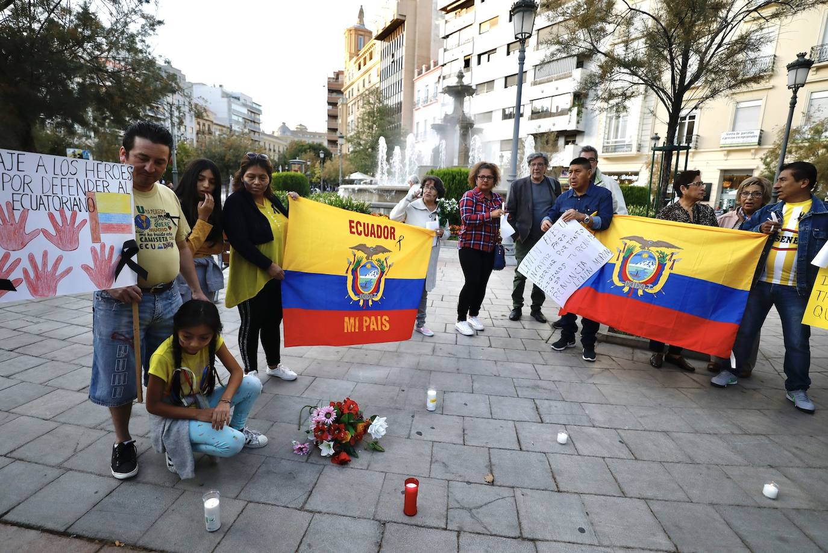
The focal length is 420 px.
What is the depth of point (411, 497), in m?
2.064
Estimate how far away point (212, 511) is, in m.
1.924
